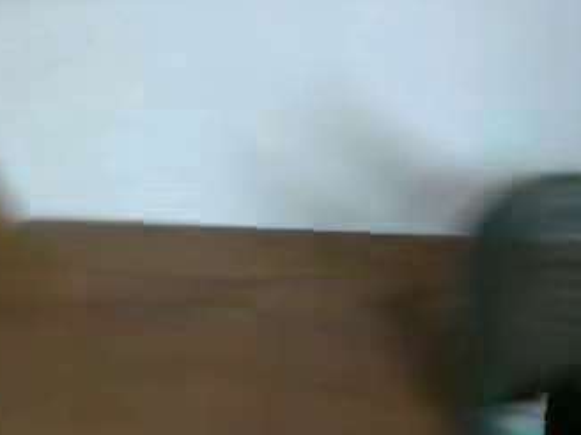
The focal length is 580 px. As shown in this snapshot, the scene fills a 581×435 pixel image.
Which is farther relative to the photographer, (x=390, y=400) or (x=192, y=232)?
(x=192, y=232)

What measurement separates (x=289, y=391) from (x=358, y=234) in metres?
0.218

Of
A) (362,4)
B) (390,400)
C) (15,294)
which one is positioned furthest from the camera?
(15,294)

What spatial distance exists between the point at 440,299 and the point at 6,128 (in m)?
0.569

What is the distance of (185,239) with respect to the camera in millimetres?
770

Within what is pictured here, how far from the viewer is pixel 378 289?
2.198 ft

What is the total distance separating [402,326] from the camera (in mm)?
635

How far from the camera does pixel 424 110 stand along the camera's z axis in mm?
569

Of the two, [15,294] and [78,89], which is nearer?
[78,89]

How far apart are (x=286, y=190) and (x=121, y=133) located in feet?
0.686

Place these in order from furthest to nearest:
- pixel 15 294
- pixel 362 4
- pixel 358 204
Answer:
pixel 15 294, pixel 358 204, pixel 362 4

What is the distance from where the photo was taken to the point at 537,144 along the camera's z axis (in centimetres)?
57.2

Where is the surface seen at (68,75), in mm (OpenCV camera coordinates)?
(-248, -159, 623)

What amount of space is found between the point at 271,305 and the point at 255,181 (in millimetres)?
149

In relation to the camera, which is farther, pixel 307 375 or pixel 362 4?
pixel 307 375

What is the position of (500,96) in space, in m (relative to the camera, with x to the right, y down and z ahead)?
(0.194, -0.113, 0.540)

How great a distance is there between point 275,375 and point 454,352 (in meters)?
0.189

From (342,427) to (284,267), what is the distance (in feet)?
0.685

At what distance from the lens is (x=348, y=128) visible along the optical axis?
0.603 meters

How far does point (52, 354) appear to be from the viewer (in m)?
0.690

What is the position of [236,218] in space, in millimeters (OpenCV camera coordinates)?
(-72, 1, 757)

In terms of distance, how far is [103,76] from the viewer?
615 millimetres

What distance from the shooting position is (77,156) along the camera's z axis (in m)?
0.725
